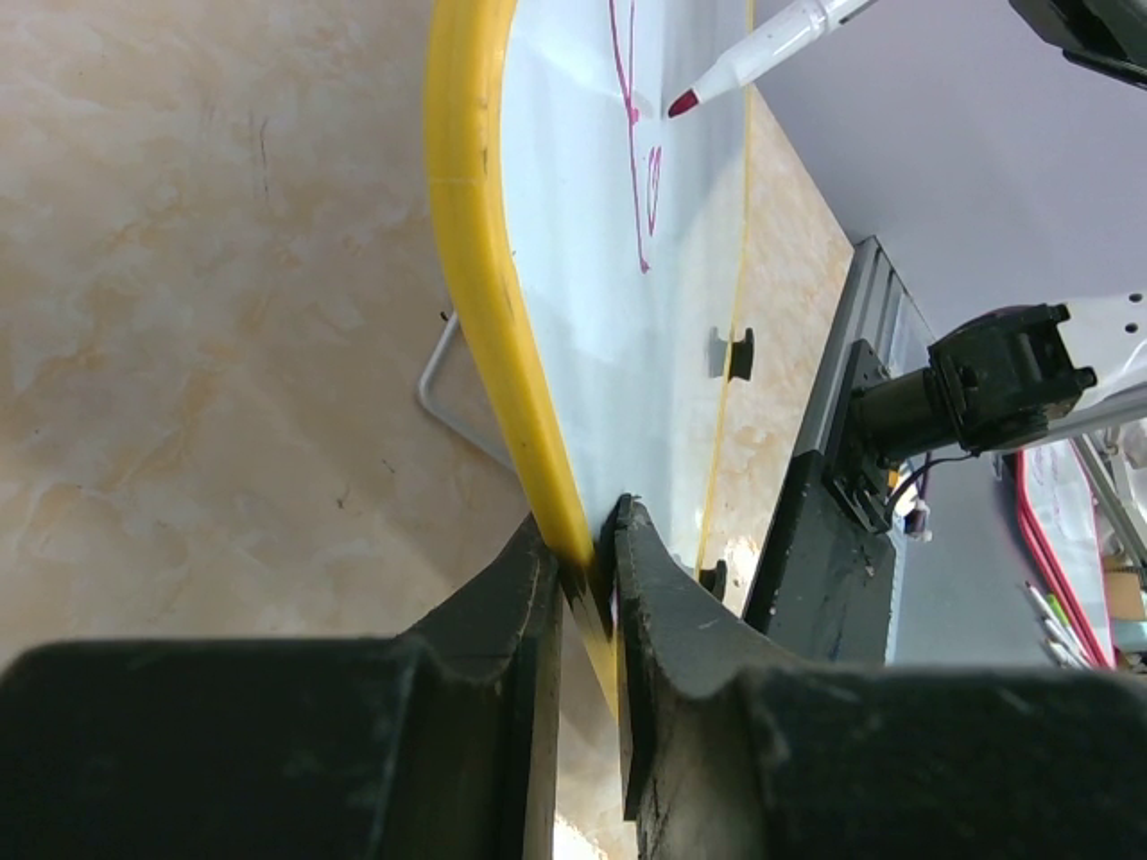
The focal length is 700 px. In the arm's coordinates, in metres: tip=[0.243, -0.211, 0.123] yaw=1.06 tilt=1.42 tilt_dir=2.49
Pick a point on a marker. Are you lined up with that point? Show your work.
Marker: pixel (726, 76)
Going straight down, the gripper lands at: (352, 614)
Gap right in the image ≈ -0.005 m (measured parallel to the ground, though from here the point appears right of the landing spot)
Gap up in the image ≈ 0.087 m
Image right, in the arm's axes = (cos(yaw), sin(yaw)) = (cos(1.06), sin(1.06)) = (0.489, 0.872)
Image up, in the arm's axes = (-sin(yaw), cos(yaw)) = (-0.872, 0.489)
Move = gap right × image right + gap up × image up = -0.005 × (0.489, 0.872) + 0.087 × (-0.872, 0.489) = (-0.078, 0.038) m
Target = tip + move = (0.243, -0.211) + (-0.078, 0.038) = (0.165, -0.173) m
Length of the move = √((-0.078)² + 0.038²) = 0.087 m
Lined up (within 0.02 m)? 0.087 ≥ 0.02, so no
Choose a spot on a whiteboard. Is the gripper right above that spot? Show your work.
Whiteboard: pixel (622, 196)
Going straight down, the gripper lands at: (352, 614)
Gap right in the image ≈ -0.028 m (measured parallel to the ground, though from here the point appears right of the landing spot)
Gap up in the image ≈ 0.043 m
Image right, in the arm's axes = (cos(yaw), sin(yaw)) = (cos(1.06), sin(1.06)) = (0.489, 0.872)
Image up, in the arm's axes = (-sin(yaw), cos(yaw)) = (-0.872, 0.489)
Move = gap right × image right + gap up × image up = -0.028 × (0.489, 0.872) + 0.043 × (-0.872, 0.489) = (-0.051, -0.003) m
Target = tip + move = (0.243, -0.211) + (-0.051, -0.003) = (0.192, -0.214) m
Length of the move = √((-0.051)² + (-0.003)²) = 0.051 m
Lined up (within 0.02 m)? 0.051 ≥ 0.02, so no
